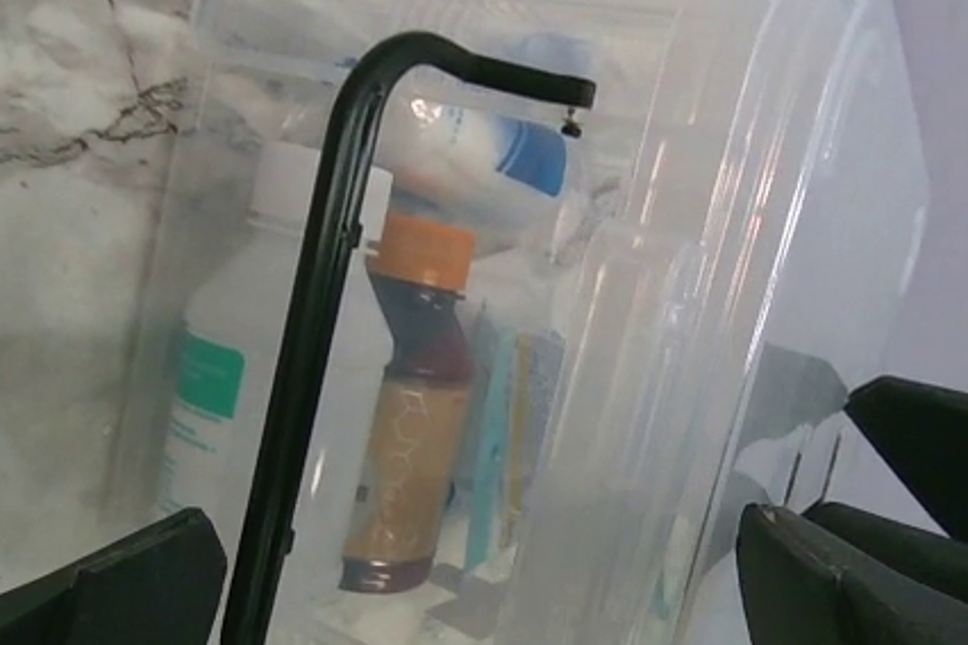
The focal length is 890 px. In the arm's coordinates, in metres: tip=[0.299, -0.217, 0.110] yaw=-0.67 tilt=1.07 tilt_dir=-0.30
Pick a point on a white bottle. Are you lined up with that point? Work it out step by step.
White bottle: at (235, 316)
Going straight down, the gripper lands at: (476, 524)
Offset right in the image ≈ 0.019 m, ignoring height (the point only appears left of the landing spot because of the viewpoint)
Offset up in the image ≈ 0.013 m
Image right, in the arm's axes = (cos(yaw), sin(yaw)) = (cos(-0.67), sin(-0.67)) = (0.784, -0.621)
Image up, in the arm's axes = (-sin(yaw), cos(yaw)) = (0.621, 0.784)
Move = offset right * image right + offset up * image up = 0.019 * (0.784, -0.621) + 0.013 * (0.621, 0.784) = (0.023, -0.002) m
Target = tip + move = (0.299, -0.217) + (0.023, -0.002) = (0.322, -0.219) m
Distance to move = sqrt(0.023^2 + (-0.002)^2) = 0.023 m
Lined up (within 0.02 m)? 0.023 >= 0.02, so no
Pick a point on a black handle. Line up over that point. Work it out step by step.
Black handle: at (332, 232)
Going straight down, the gripper lands at: (476, 524)
Offset right in the image ≈ -0.010 m
Offset up in the image ≈ 0.051 m
Image right, in the arm's axes = (cos(yaw), sin(yaw)) = (cos(-0.67), sin(-0.67)) = (0.784, -0.621)
Image up, in the arm's axes = (-sin(yaw), cos(yaw)) = (0.621, 0.784)
Move = offset right * image right + offset up * image up = -0.010 * (0.784, -0.621) + 0.051 * (0.621, 0.784) = (0.024, 0.046) m
Target = tip + move = (0.299, -0.217) + (0.024, 0.046) = (0.323, -0.171) m
Distance to move = sqrt(0.024^2 + 0.046^2) = 0.052 m
Lined up to begin with (within 0.02 m)? 0.052 >= 0.02, so no
